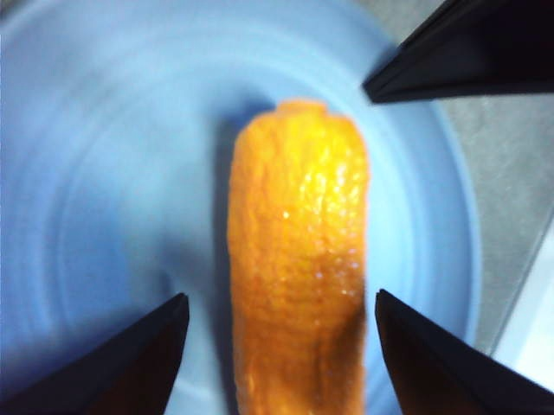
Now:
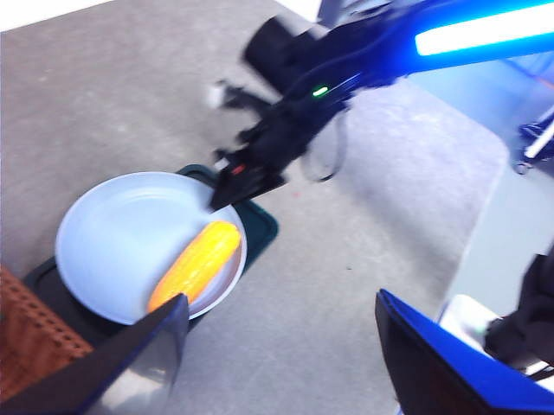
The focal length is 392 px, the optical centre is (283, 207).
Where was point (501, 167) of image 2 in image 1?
out of view
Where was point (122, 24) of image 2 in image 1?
out of view
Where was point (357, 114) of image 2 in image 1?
out of view
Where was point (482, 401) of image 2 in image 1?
on the gripper
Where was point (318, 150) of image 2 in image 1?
out of view
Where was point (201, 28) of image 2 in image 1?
out of view
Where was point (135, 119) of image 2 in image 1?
out of view
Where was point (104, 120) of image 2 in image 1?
out of view
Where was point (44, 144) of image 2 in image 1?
out of view
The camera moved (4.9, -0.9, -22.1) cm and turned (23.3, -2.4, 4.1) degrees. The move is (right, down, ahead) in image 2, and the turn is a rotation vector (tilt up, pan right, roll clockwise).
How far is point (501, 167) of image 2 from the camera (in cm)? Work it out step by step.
Match in image 1: out of view, so can't triangulate
Depth: about 78.6 cm
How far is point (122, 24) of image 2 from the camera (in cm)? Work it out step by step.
Match in image 1: out of view, so can't triangulate
Depth: about 74.7 cm
